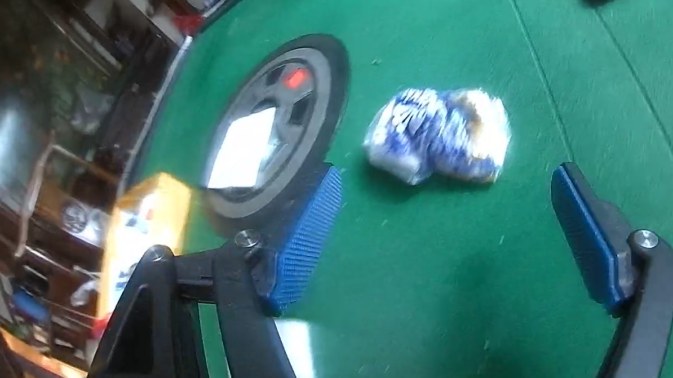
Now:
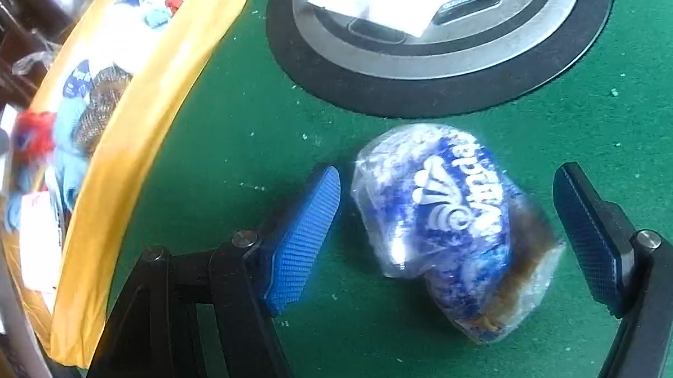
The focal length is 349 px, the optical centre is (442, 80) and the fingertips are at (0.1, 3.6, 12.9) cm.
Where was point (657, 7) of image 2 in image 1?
[379, 81]
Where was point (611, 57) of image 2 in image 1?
[344, 142]
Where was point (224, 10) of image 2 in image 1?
[179, 207]
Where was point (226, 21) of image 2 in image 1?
[183, 212]
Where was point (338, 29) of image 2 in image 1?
[227, 197]
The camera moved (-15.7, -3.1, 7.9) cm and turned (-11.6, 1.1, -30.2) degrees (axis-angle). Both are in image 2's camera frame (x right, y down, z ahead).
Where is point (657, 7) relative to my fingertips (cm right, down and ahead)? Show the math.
In image 1: (379, 81)
Lens distortion: too large to triangulate
Estimated depth: about 17.1 cm
Right of the camera: about 12.5 cm
Down from the camera: about -4.2 cm
From the fingertips = (right, down, depth) - fingertips = (12.5, -4.2, 17.1) - (0.1, 3.6, 12.9) = (12.4, -7.8, 4.2) cm
Between the fingers? no
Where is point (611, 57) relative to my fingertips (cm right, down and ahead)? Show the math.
In image 1: (344, 142)
Lens distortion: too large to triangulate
Estimated depth: about 15.6 cm
Right of the camera: about 8.3 cm
Down from the camera: about -1.1 cm
From the fingertips = (right, down, depth) - fingertips = (8.3, -1.1, 15.6) - (0.1, 3.6, 12.9) = (8.2, -4.7, 2.7) cm
Between the fingers? no
